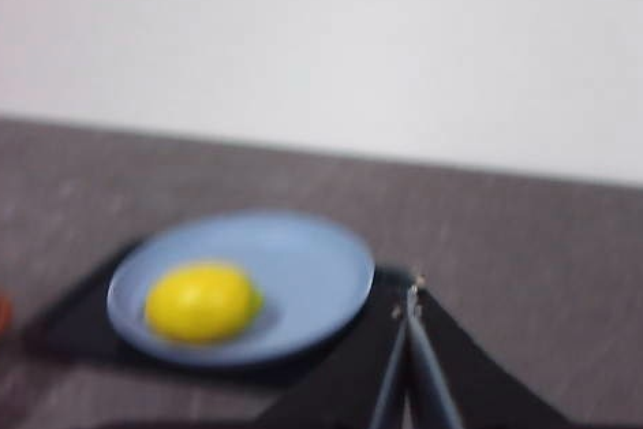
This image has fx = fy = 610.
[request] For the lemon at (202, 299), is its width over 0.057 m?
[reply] yes
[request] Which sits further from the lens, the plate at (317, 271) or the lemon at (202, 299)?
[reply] the plate
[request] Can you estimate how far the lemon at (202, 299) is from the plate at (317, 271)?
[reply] 0.127 m
